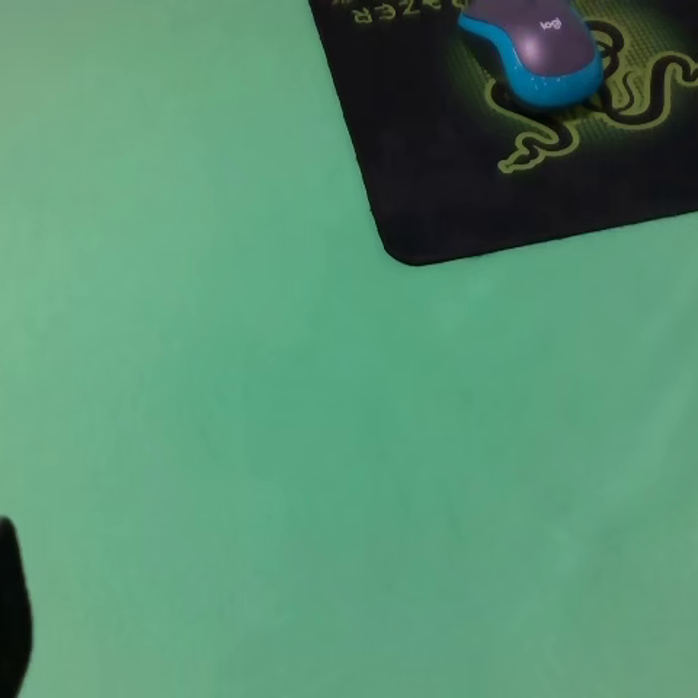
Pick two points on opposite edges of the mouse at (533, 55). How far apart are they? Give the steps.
True span ≈ 7.0 cm
Edge pixels: (476, 55), (599, 55)
Span in the image = 599 - 476 = 123 px
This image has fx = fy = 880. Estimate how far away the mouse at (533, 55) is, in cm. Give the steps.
Distance from the camera = focal length × true span / span in the image = 880 × 7.0 / 123 = 50.1 cm
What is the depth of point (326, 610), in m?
0.350
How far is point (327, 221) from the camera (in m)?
0.465
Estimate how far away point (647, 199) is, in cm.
47.0
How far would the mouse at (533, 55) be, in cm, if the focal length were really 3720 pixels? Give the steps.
Distance from the camera = focal length × true span / span in the image = 3720 × 7.0 / 123 = 211.7 cm
